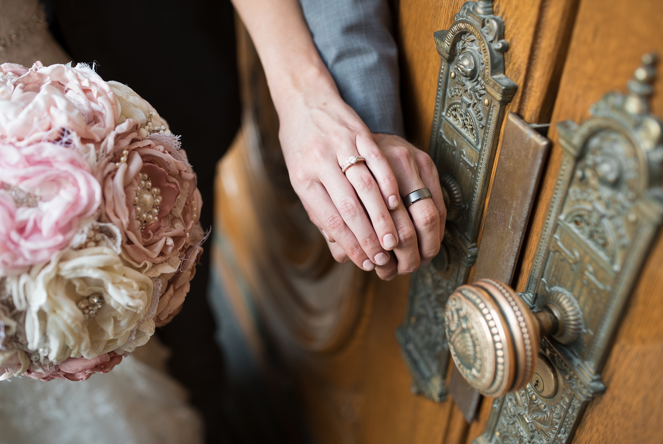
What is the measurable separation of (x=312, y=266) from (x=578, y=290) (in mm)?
624

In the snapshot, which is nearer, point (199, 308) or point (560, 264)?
point (560, 264)

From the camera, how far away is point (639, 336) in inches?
12.2

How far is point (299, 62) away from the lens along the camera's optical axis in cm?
52

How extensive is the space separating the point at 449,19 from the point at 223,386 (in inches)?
37.5

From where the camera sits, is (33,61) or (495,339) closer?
(495,339)

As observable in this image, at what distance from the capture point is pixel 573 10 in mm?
312

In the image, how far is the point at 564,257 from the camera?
1.15 ft

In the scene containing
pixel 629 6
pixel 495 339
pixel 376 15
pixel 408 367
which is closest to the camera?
pixel 629 6

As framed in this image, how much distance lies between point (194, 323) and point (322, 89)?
64 cm

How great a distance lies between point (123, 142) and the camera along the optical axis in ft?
1.21

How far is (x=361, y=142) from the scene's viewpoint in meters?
0.43

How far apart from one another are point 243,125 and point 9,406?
712 mm

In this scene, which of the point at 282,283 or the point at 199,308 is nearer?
the point at 199,308

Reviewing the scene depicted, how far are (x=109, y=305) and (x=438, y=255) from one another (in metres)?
0.31

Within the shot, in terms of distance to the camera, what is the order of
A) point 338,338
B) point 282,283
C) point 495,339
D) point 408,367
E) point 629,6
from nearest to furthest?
point 629,6 → point 495,339 → point 408,367 → point 338,338 → point 282,283

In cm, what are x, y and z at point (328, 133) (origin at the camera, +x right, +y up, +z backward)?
(0, 8, -45)

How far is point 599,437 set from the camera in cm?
37

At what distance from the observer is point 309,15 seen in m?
0.55

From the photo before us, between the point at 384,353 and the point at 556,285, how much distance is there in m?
0.41

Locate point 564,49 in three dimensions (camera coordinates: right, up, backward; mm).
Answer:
(153, 114, -327)

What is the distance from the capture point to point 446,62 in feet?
1.40

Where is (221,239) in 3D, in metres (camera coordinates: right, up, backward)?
(-0.35, -0.06, -1.58)
